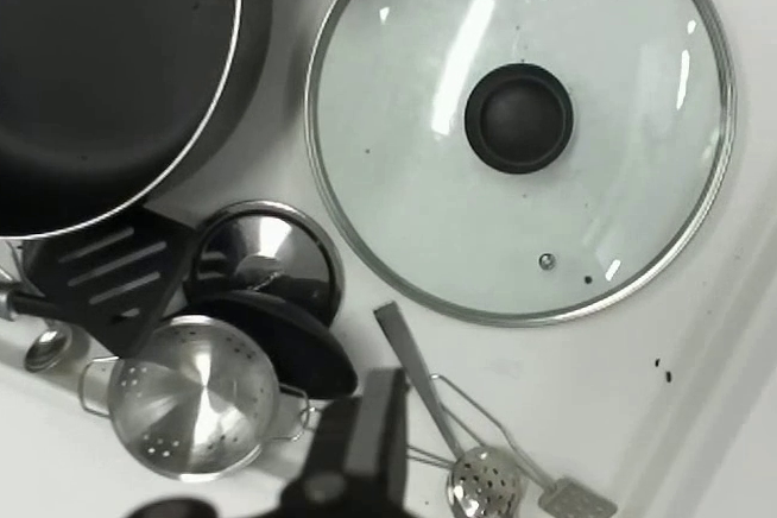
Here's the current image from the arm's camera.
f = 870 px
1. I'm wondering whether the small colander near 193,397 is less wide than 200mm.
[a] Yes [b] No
a
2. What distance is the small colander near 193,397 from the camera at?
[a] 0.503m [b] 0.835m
a
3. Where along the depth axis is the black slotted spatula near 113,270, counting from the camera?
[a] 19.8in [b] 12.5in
a
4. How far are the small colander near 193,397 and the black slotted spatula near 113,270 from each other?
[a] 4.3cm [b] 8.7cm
b
